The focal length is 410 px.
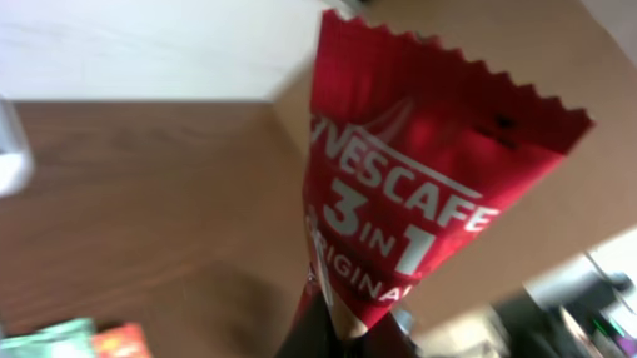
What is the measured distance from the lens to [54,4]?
52.6 centimetres

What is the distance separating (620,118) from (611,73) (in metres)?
0.097

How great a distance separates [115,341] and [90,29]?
1.408ft

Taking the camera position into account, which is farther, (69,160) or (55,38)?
(69,160)

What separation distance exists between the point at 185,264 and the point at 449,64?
0.687 meters

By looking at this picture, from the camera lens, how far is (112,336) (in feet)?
1.679

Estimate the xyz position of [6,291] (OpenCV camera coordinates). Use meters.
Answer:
(-0.355, 0.128, 0.488)

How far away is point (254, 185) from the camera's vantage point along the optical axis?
3.118ft

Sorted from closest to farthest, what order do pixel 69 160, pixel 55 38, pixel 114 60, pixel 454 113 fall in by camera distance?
pixel 454 113 < pixel 55 38 < pixel 69 160 < pixel 114 60

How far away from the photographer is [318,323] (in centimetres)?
7.5

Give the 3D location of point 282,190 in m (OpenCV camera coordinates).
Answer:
(-0.088, 0.029, 1.020)

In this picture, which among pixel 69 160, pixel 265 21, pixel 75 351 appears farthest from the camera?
pixel 265 21

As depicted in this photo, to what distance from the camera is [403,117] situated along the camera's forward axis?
66mm

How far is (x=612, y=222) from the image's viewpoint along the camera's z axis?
857 mm

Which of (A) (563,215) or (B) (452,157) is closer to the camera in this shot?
(B) (452,157)

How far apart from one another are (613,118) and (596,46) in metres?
0.156

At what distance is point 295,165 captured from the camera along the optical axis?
1142 millimetres

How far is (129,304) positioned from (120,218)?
138 millimetres

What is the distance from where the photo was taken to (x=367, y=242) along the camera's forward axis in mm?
73

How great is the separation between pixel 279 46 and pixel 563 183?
73.9cm

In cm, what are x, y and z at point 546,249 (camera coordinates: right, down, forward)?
(54.2, 16.9, 93.5)

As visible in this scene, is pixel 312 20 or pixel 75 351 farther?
pixel 312 20

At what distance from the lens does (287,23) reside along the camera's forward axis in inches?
36.02
